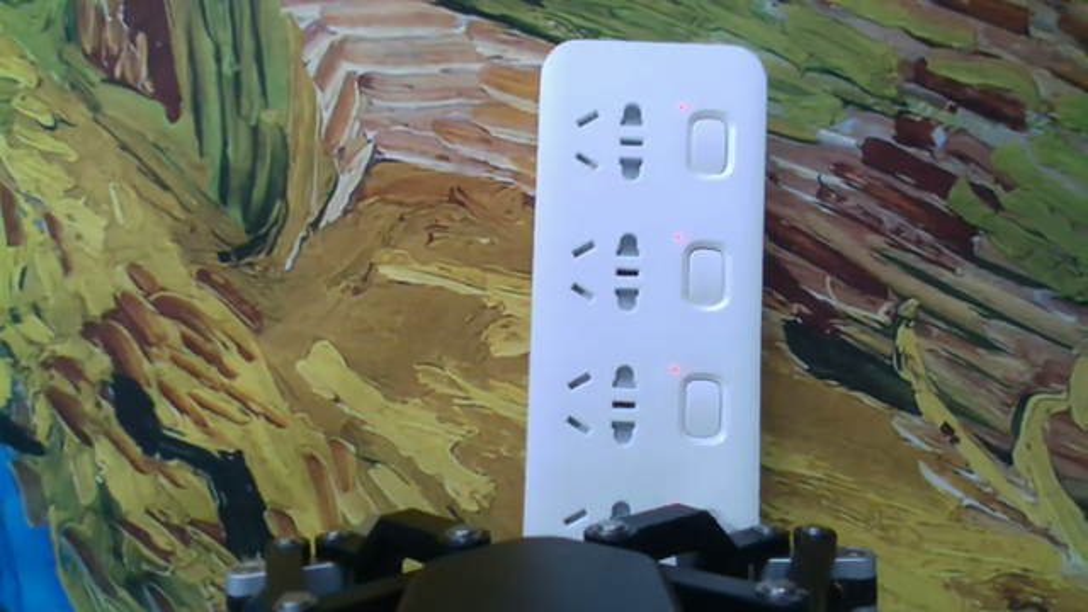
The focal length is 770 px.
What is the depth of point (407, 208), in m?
0.271
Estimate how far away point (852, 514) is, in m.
0.269
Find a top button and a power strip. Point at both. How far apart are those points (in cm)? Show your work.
Top button: pixel (706, 145), depth ≈ 24.8 cm
Power strip: pixel (646, 291), depth ≈ 24.5 cm
Offset in the image plane ≈ 5.1 cm
Depth offset = 24.8 - 24.5 = 0.3 cm
Distance = √(offset in the image plane² + depth offset²) = √(5.1² + 0.3²) = 5.1 cm
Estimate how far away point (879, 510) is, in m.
0.269
